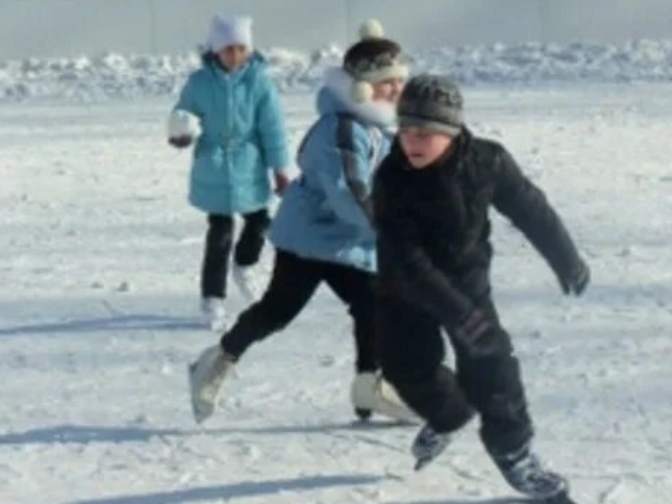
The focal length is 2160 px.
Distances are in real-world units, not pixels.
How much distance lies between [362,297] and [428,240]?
3.81ft

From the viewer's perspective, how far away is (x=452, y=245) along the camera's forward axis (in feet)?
17.9

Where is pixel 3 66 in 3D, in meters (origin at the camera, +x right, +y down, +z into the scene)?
(-3.59, -2.00, 23.32)

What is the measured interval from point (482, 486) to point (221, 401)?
1.48m

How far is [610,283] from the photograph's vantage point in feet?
31.1

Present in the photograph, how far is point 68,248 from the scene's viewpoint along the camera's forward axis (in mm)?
11004

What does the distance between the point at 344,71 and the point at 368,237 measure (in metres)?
0.52

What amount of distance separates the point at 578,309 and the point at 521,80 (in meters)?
13.2

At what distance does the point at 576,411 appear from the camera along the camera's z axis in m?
7.00

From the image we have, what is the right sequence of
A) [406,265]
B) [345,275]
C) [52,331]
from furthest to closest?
1. [52,331]
2. [345,275]
3. [406,265]

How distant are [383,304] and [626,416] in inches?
60.3

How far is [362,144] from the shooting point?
621 cm

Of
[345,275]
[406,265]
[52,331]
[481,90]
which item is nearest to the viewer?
[406,265]

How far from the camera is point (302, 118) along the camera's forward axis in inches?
702

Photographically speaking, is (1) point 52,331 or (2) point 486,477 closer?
(2) point 486,477

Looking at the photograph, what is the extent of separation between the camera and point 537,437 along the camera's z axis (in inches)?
262

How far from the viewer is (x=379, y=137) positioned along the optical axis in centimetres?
626

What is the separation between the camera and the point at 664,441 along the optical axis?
6539 millimetres

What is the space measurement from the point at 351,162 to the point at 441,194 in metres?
0.84

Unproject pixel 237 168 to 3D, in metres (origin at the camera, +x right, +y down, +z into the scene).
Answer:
(-0.37, -0.31, 8.10)

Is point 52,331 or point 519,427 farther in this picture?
point 52,331

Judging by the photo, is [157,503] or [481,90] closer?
[157,503]

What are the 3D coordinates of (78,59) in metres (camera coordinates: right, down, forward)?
(-2.79, -2.08, 23.40)
